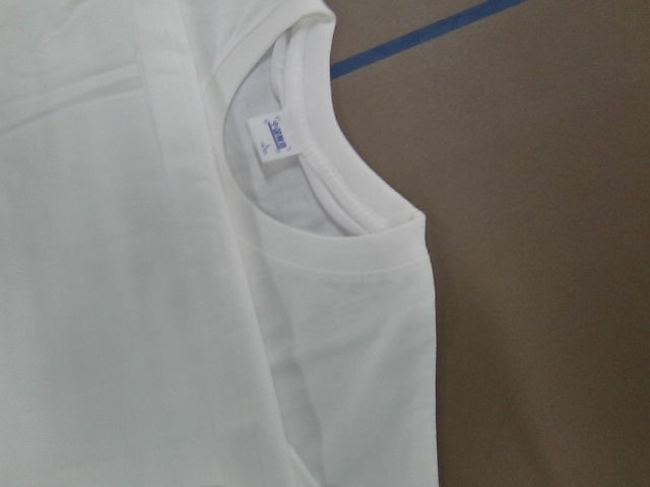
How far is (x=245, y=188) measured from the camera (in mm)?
287

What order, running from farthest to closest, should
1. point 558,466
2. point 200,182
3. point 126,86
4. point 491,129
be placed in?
point 126,86 → point 200,182 → point 491,129 → point 558,466

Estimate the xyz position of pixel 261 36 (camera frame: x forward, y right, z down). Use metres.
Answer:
(0.309, -0.043, -0.136)

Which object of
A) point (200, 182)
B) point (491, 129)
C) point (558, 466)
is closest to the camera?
point (558, 466)

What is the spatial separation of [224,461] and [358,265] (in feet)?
0.425

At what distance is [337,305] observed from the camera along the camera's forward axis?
26.3 cm

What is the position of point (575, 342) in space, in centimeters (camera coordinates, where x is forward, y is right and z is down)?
(23.8, 12.7, 5.1)

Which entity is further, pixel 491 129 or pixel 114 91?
pixel 114 91

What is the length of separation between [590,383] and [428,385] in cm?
7.9

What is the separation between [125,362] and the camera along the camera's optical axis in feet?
0.914

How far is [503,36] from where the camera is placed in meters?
0.280

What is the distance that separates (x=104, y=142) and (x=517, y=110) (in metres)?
0.264

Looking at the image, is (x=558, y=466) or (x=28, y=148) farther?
(x=28, y=148)

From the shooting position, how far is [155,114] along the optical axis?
31.3 centimetres

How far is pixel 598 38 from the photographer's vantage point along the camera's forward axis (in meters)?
0.269

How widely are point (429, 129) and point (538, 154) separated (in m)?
0.062

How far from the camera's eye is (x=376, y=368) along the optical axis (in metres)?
0.252

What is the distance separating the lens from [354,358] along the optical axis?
255 millimetres

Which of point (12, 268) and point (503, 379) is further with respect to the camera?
point (12, 268)

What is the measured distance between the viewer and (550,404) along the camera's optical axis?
235 mm

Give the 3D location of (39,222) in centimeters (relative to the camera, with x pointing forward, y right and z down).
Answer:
(31.4, -19.2, -1.3)

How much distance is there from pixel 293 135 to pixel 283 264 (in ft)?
0.259

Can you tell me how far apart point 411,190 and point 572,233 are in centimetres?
8.8
